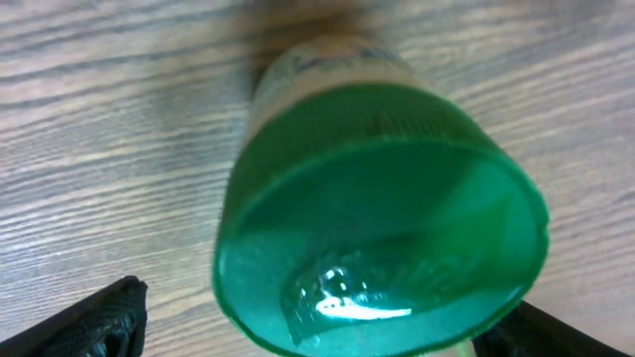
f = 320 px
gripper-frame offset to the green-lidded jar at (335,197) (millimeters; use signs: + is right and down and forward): [4, -43, -20]
